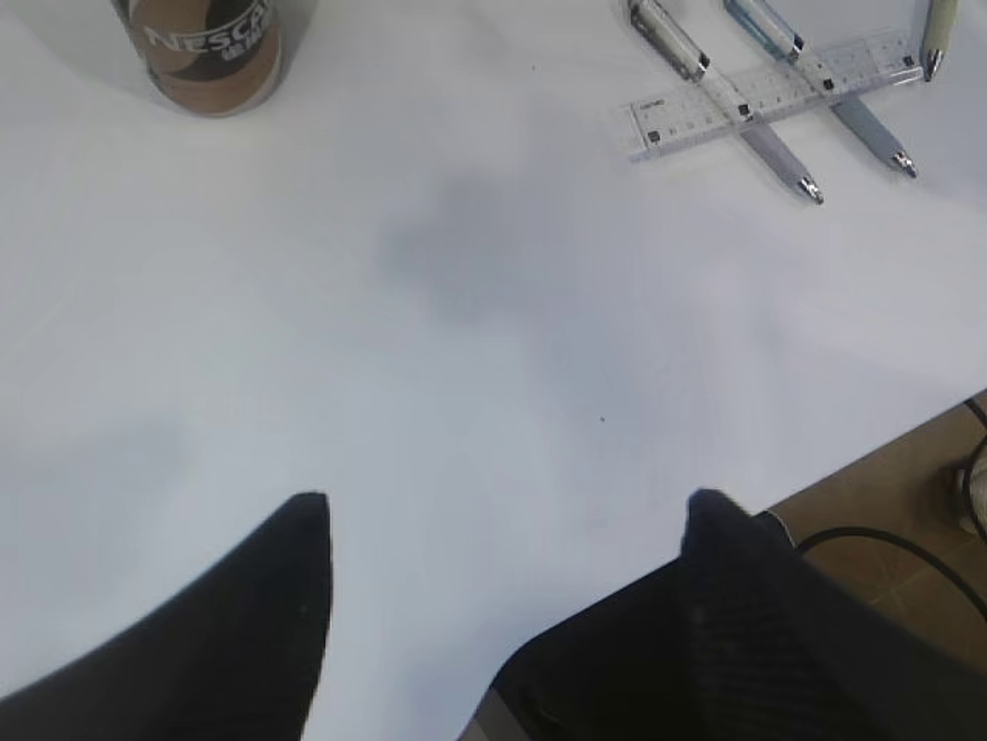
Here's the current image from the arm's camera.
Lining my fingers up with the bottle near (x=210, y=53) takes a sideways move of 10.9 centimeters to the left.
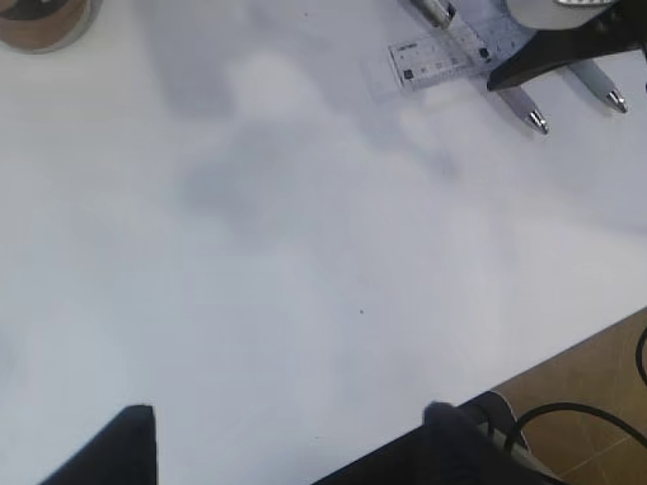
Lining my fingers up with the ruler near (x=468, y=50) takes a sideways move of 10.8 centimeters to the right.
